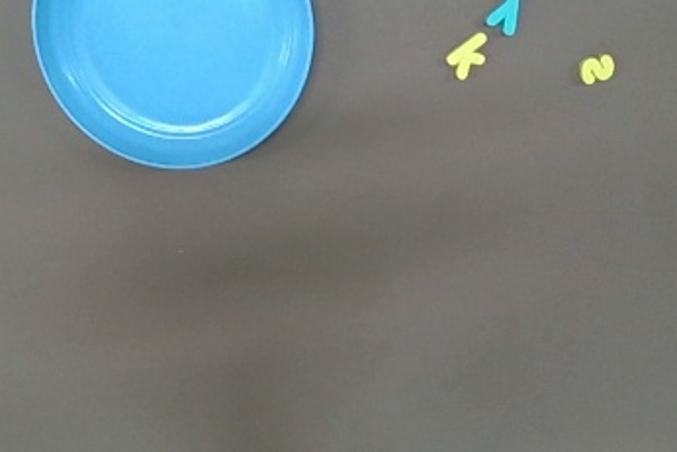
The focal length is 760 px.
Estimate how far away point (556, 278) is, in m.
0.630
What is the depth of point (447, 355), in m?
0.651
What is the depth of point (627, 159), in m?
0.600
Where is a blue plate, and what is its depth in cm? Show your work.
Pixel: (173, 24)
Edge pixels: (32, 25), (312, 25)
Size in pixels = 312 - 32 = 280 px
Physical size: about 19.7 cm
Depth = focal length * physical size / size in pixels = 760 * 19.7 / 280 = 53.5 cm
